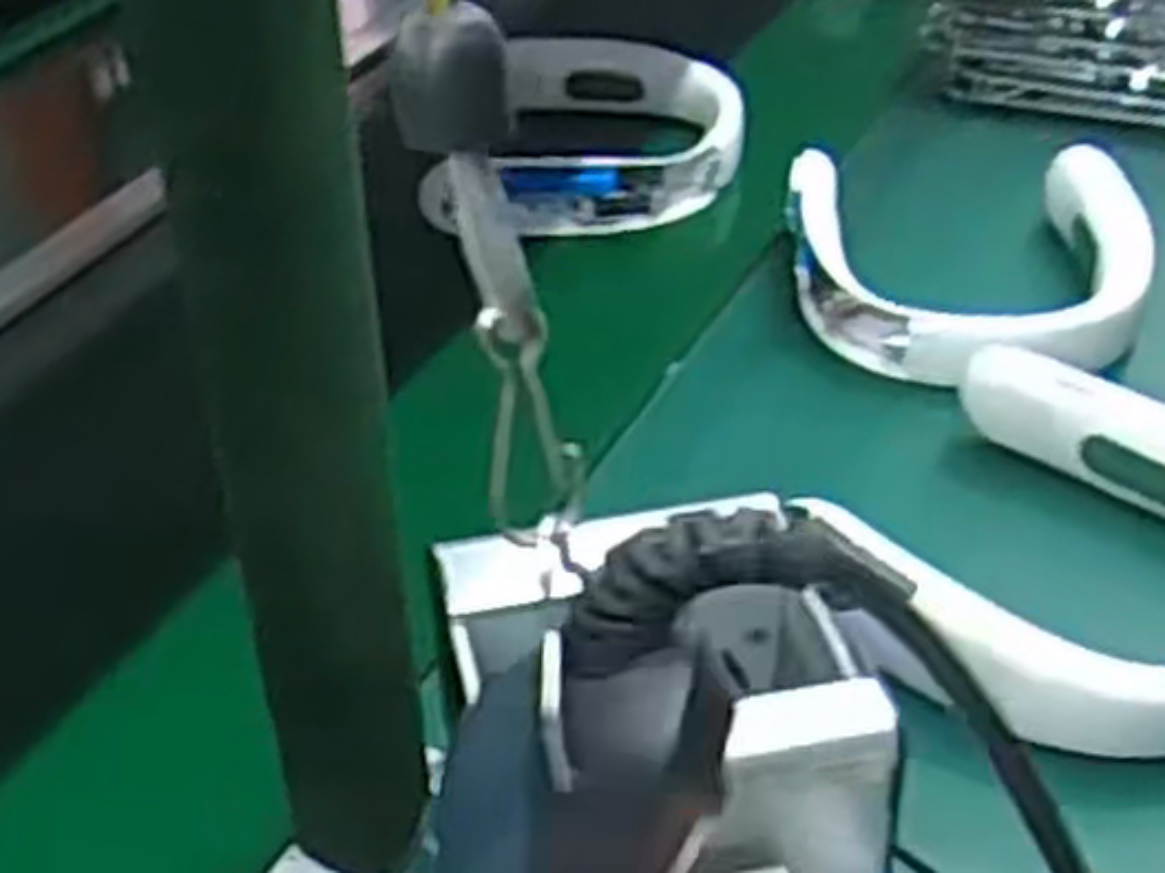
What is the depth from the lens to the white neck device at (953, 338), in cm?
89.9
